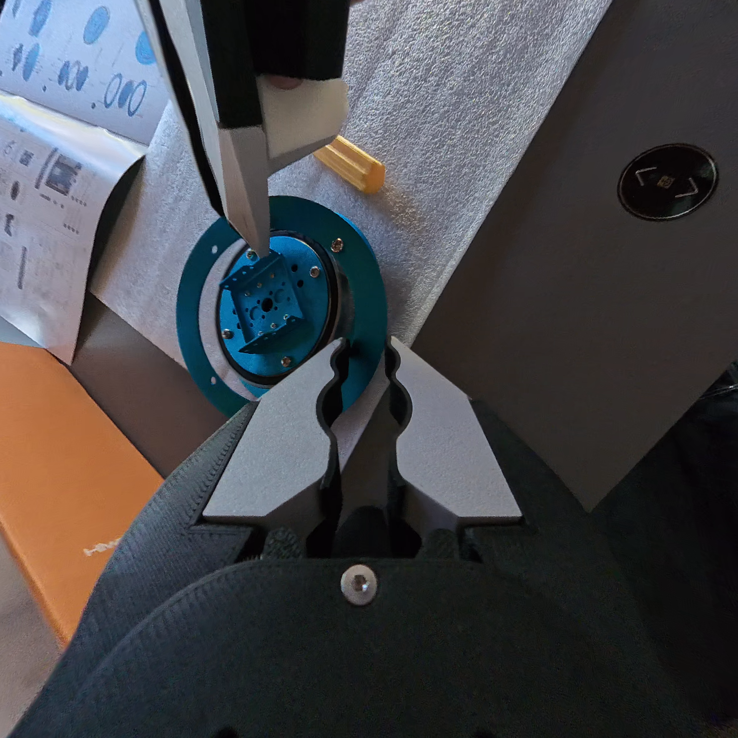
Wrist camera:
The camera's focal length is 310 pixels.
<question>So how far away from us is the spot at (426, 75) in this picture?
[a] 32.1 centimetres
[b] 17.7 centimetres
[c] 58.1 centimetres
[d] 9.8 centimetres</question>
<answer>[b] 17.7 centimetres</answer>
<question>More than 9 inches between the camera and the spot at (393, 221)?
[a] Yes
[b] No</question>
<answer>[b] No</answer>
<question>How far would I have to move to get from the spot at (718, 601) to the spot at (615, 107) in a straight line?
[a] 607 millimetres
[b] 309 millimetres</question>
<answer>[b] 309 millimetres</answer>
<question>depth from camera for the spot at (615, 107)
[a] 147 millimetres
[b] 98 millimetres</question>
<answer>[a] 147 millimetres</answer>
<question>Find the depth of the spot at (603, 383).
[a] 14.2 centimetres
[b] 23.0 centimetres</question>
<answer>[a] 14.2 centimetres</answer>
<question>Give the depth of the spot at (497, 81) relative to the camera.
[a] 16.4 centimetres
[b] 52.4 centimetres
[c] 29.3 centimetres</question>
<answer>[a] 16.4 centimetres</answer>
